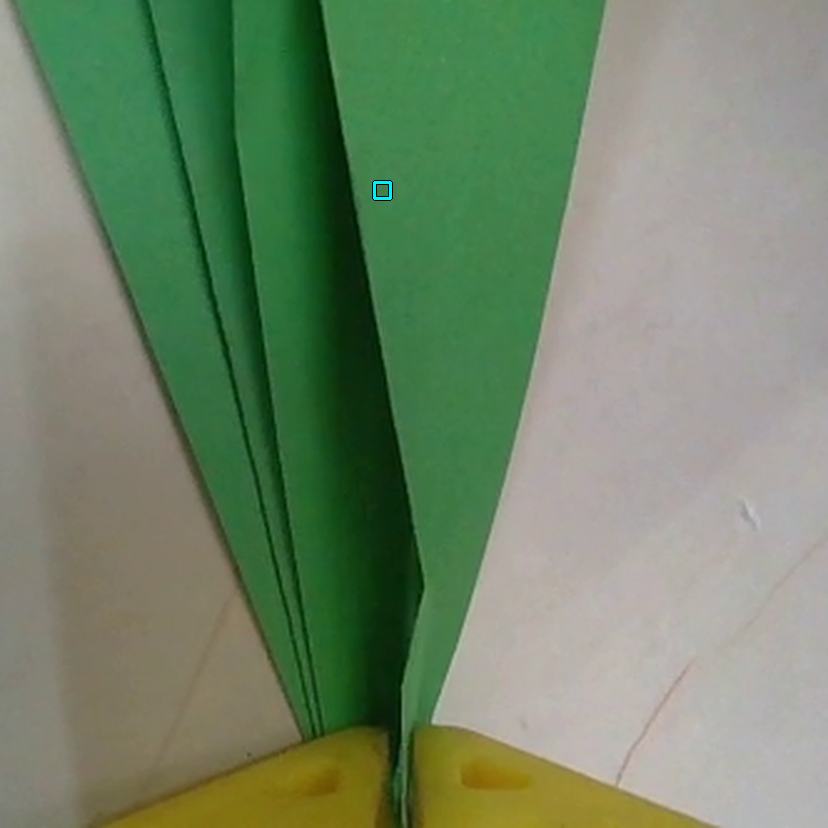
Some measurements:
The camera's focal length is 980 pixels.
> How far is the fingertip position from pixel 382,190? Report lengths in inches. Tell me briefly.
2 in, roughly.
